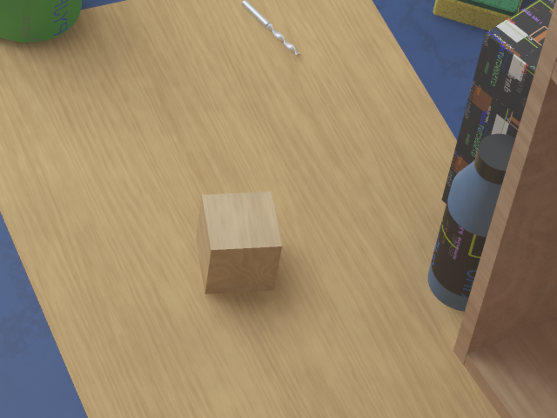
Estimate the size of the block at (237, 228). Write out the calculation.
Actual span ~ 6.3 cm
Opposite edges: (236, 193), (241, 292)
Span in pixels = sqrt((241 - 236)**2 + (292 - 193)**2) = 99 px
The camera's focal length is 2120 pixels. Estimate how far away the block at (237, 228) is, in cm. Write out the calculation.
Depth = focal length * actual span / span in pixels = 2120 * 6.3 / 99 = 134.9 cm
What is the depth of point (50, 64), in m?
1.472
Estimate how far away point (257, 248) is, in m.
1.329
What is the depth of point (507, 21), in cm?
131.6
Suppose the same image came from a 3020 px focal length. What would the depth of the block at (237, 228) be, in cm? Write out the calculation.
Depth = focal length * actual span / span in pixels = 3020 * 6.3 / 99 = 192.2 cm
